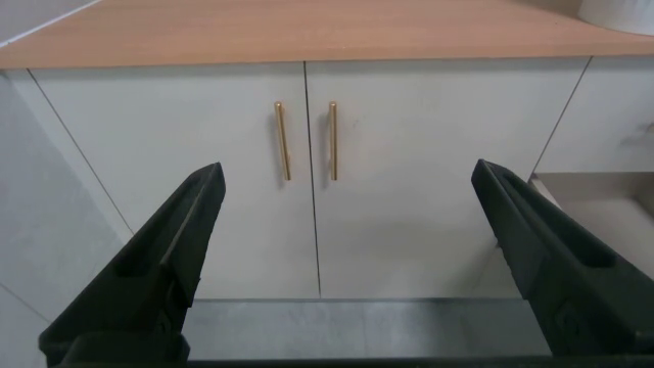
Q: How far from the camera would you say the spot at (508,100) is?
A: 518 millimetres
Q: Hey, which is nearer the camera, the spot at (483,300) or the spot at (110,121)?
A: the spot at (110,121)
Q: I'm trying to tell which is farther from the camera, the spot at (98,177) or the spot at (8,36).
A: the spot at (98,177)
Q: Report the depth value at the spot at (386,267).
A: 843 millimetres
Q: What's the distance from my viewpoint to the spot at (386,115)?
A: 534 millimetres
